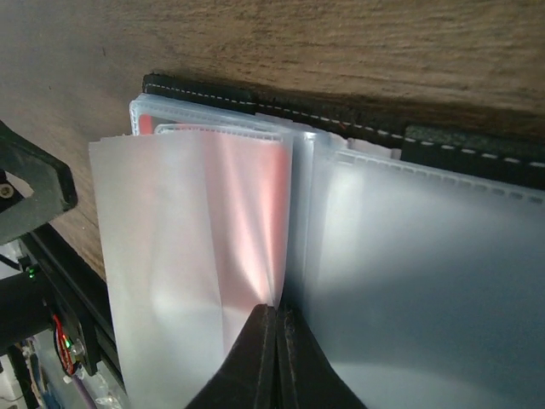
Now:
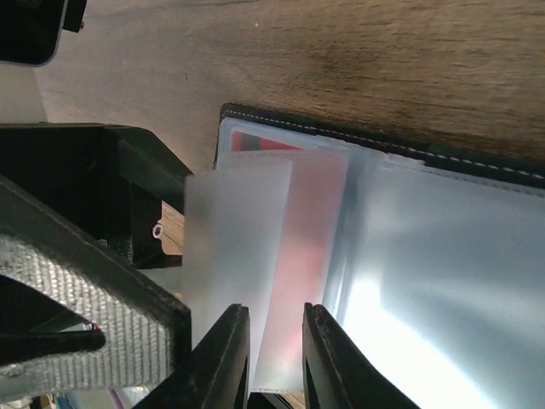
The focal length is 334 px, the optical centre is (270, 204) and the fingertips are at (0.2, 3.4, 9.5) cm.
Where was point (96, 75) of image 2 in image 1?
[17, 53]
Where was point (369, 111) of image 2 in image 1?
[317, 93]
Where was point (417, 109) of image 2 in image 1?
[382, 89]
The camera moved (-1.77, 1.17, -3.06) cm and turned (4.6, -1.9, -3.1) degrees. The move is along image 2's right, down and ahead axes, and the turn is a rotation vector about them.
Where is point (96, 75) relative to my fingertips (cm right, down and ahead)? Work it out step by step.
Same point in image 1: (17, 53)
Lens distortion: small
Without the rotation = (17, 53) rotated by (-4.6, 1.9, 3.1) degrees = (49, 75)
Shift in x = 49 - 96 = -47 px
Pixels from centre = 49 - 270 = -221 px
Depth = (focal length * move right - pixels from centre * move ahead) / shift = (334 * (-1.77) - (-221) * (-3.06)) / (-47) = (-591.18 - 676.26) / (-47) = -1267.44 / (-47) = 27.0 cm
Right of the camera ≈ -14.3 cm
Down from the camera ≈ -10.6 cm
Offset = (right, down, depth) - fingertips = (-14.3, -10.6, 27.0) - (0.2, 3.4, 9.5) = (-14.5, -14.0, 17.5) cm
If I closed now, would that point be between the fingertips? no
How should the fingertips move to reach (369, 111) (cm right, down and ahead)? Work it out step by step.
Same point in image 1: (317, 93)
Lens distortion: small
Without the rotation = (317, 93) rotated by (-4.6, 1.9, 3.1) degrees = (332, 124)
Shift in x = 332 - 369 = -37 px
Pixels from centre = 332 - 270 = 62 px
Depth = (focal length * move right - pixels from centre * move ahead) / shift = (334 * (-1.77) - 62 * (-3.06)) / (-37) = (-591.18 - (-189.72)) / (-37) = -401.46 / (-37) = 10.9 cm
Right of the camera = (x - centre x) * depth / focal length = (369 - 270) * 10.9 / 334 = 3.2 cm
Down from the camera = (y - centre y) * depth / focal length = (111 - 204) * 10.9 / 334 = -3.0 cm
Offset = (right, down, depth) - fingertips = (3.2, -3.0, 10.9) - (0.2, 3.4, 9.5) = (3.0, -6.4, 1.4) cm
If I closed now, would that point be between the fingertips? no
